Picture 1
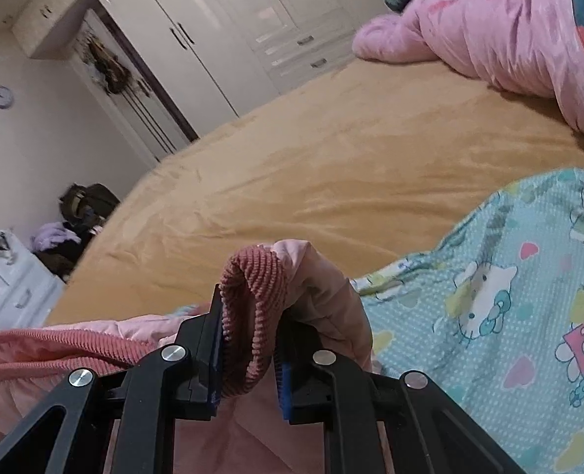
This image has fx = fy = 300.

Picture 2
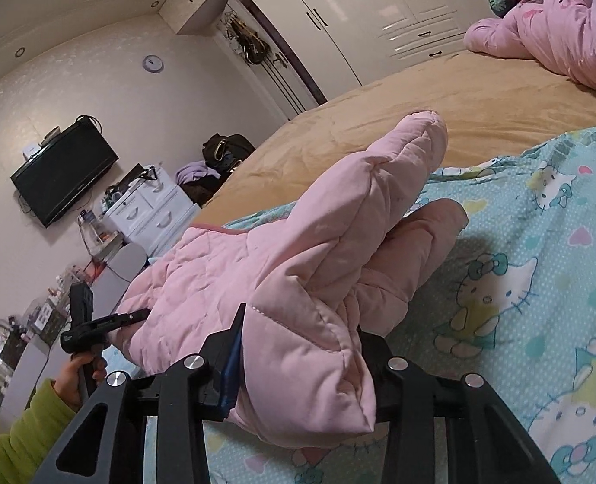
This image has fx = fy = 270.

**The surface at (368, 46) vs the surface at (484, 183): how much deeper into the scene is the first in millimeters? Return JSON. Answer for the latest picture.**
{"result_mm": 1551}

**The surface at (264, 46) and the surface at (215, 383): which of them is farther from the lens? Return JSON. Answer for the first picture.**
{"result": "surface at (264, 46)"}

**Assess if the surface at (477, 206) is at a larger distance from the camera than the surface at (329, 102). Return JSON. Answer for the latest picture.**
{"result": false}

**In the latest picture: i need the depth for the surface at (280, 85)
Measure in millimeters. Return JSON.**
{"result_mm": 2841}

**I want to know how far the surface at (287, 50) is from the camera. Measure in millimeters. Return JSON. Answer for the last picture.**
{"result_mm": 2214}

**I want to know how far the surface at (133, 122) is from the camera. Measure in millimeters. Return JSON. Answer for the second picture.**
{"result_mm": 1843}

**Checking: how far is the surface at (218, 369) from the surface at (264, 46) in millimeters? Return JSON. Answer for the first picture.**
{"result_mm": 2447}

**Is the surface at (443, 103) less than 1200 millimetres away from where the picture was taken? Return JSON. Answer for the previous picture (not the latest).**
{"result": true}

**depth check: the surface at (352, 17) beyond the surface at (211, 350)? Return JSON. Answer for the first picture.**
{"result": true}

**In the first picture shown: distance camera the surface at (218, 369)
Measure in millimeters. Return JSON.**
{"result_mm": 76}

